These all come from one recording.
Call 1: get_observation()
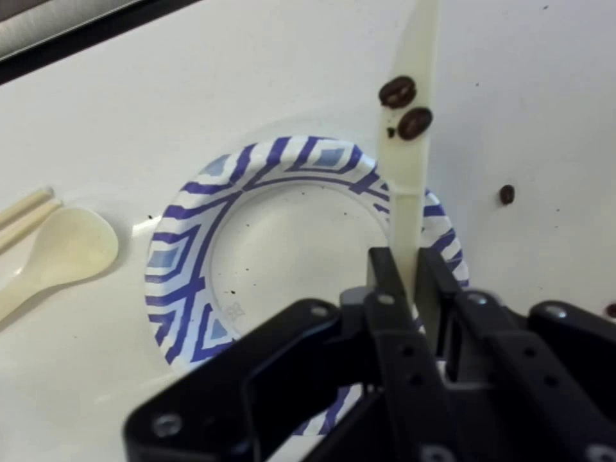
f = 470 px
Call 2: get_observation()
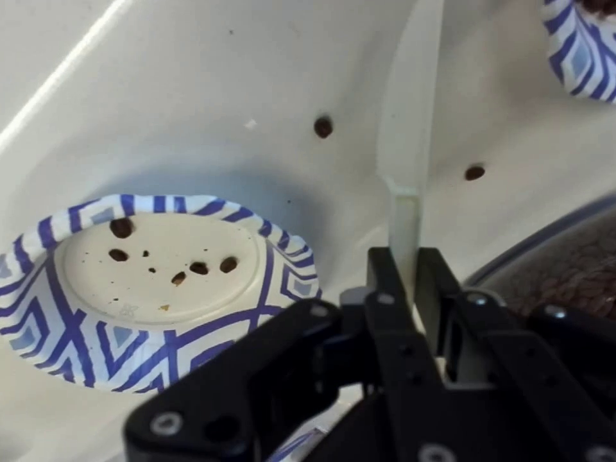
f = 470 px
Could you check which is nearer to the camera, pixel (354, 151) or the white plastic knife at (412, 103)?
white plastic knife at (412, 103)

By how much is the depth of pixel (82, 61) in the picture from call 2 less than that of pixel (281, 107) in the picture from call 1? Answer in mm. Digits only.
54

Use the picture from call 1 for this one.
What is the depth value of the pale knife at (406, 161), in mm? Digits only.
159

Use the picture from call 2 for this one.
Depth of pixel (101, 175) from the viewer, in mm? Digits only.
211

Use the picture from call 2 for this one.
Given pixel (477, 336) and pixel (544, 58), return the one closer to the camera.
pixel (477, 336)

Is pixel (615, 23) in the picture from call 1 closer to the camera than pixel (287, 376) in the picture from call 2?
no

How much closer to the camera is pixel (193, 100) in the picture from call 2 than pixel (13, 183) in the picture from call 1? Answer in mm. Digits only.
47

